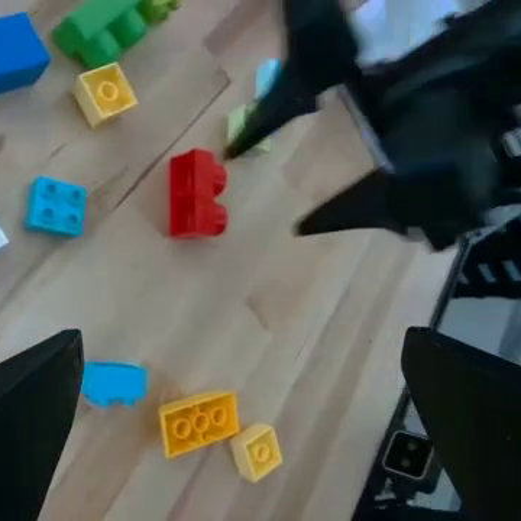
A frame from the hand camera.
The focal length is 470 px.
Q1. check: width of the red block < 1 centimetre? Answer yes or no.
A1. no

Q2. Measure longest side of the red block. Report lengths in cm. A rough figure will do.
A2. Looks like 7 centimetres.

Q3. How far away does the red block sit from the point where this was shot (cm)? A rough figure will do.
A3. Roughly 34 centimetres.

